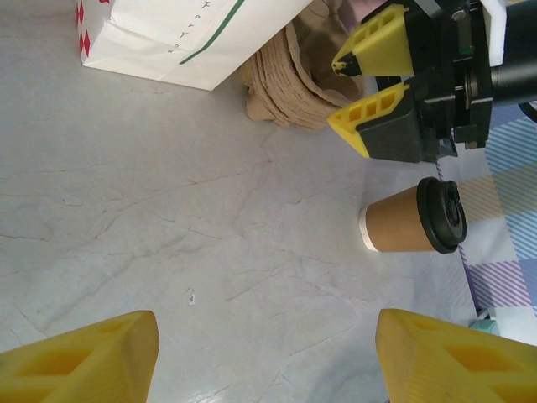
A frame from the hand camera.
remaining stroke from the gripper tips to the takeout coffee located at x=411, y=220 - 25 centimetres.
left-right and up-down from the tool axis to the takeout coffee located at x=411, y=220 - 16 centimetres to the right; 10 centimetres down.
